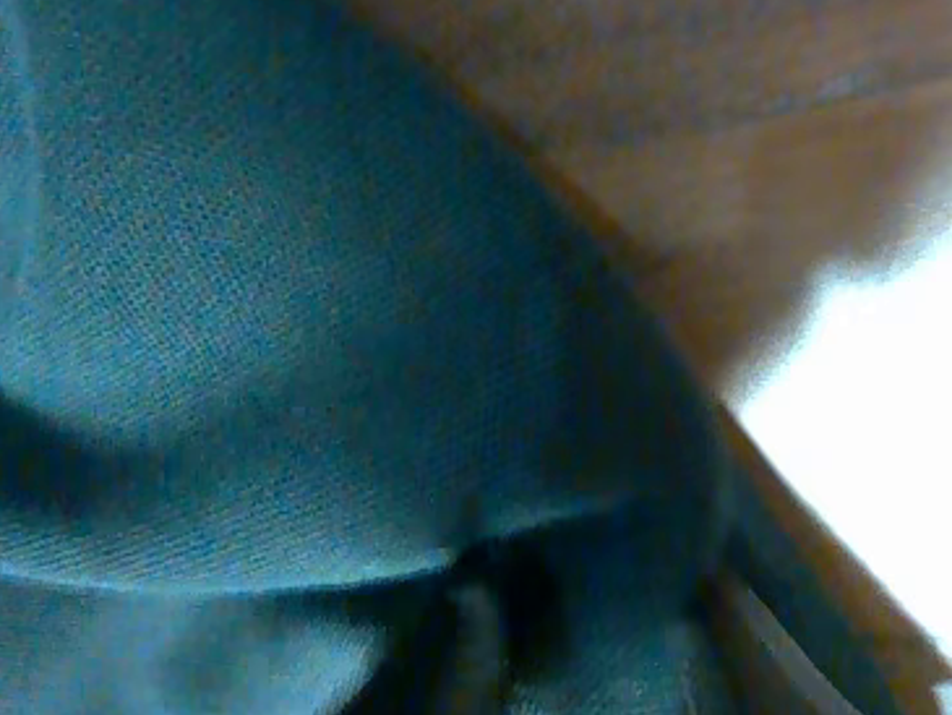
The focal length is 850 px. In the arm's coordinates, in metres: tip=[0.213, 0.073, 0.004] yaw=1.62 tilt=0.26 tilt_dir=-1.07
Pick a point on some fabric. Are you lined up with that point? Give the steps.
Fabric: at (207, 356)
Going straight down, the gripper lands at: (572, 599)
Offset right in the image ≈ -0.039 m
Offset up in the image ≈ 0.028 m
Image right, in the arm's axes = (cos(yaw), sin(yaw)) = (cos(1.62), sin(1.62)) = (-0.049, 0.999)
Image up, in the arm's axes = (-sin(yaw), cos(yaw)) = (-0.999, -0.049)
Move = offset right × image right + offset up × image up = -0.039 × (-0.049, 0.999) + 0.028 × (-0.999, -0.049) = (-0.026, -0.040) m
New position = tip + move = (0.213, 0.073) + (-0.026, -0.040) = (0.187, 0.033) m
Length of the move = √((-0.026)² + (-0.040)²) = 0.048 m
Lined up (within 0.02 m)? 0.048 ≥ 0.02, so no
